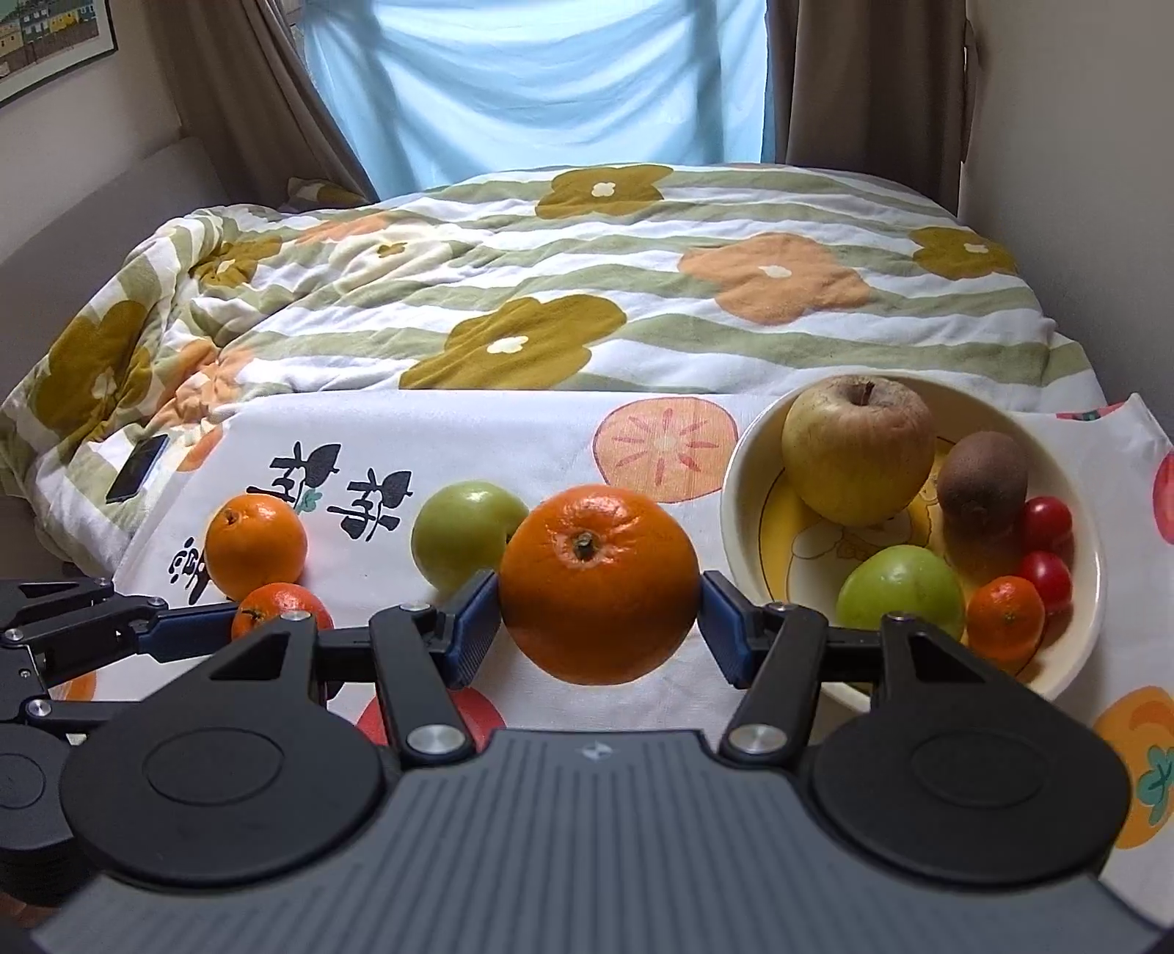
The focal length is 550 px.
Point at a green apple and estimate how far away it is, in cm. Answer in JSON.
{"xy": [462, 531], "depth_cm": 22.0}
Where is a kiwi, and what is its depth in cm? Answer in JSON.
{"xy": [984, 472], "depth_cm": 20.9}
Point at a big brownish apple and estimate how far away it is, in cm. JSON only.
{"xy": [858, 435], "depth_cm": 20.6}
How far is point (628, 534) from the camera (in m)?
0.124
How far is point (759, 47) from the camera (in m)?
1.103
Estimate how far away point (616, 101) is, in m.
1.257
